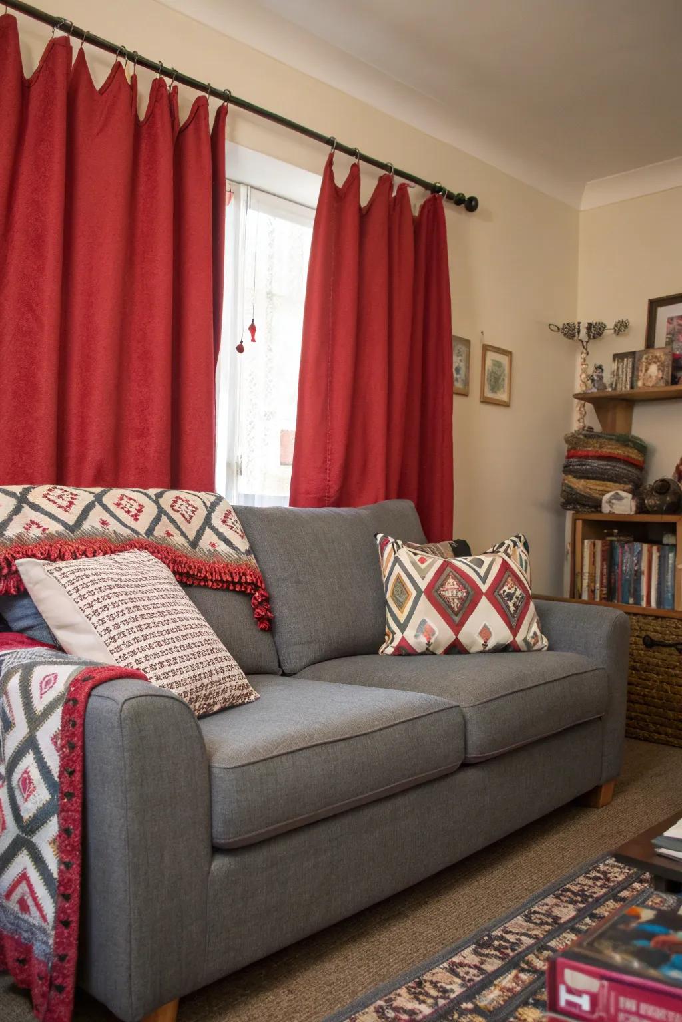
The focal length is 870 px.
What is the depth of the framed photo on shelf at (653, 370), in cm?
387.5
